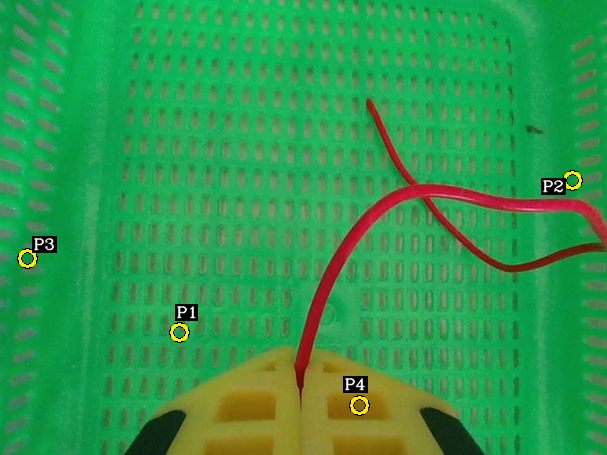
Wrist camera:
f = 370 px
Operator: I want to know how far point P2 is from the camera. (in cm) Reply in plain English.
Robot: From the lens, point P2 is about 15.3 cm away.
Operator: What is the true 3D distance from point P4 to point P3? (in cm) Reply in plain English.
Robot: Point P4 and point P3 are 11.8 cm apart.
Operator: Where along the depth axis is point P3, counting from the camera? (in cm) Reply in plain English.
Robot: Point P3 is at a depth of 12.4 cm.
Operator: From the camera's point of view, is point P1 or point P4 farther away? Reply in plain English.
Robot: Of point P4 and point P1, the one sitting further away is point P1.
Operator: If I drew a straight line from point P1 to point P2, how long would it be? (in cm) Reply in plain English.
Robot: distance from point P1 to point P2 is roughly 17.0 cm
